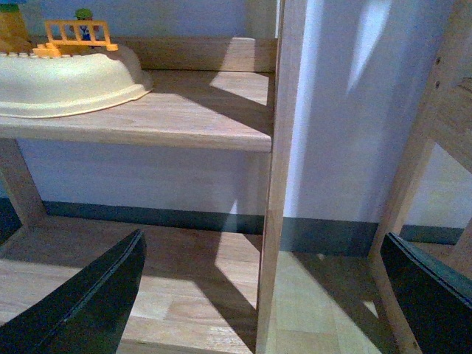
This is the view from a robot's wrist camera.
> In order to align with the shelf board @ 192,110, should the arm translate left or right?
Left.
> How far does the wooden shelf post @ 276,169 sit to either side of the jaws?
Right 3.2 centimetres.
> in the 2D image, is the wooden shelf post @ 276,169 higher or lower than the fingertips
Higher.
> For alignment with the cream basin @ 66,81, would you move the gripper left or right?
Left.
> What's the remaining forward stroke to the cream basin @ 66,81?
Approximately 23.8 centimetres.
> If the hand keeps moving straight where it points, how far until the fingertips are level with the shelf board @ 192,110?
Approximately 25.4 centimetres.
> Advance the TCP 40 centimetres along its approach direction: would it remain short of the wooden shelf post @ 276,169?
No.
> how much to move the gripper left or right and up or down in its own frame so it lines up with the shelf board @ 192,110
Left 5.8 centimetres / down 2.9 centimetres.
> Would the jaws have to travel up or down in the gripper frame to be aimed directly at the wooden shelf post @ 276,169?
Down.
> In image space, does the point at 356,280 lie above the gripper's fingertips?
No.
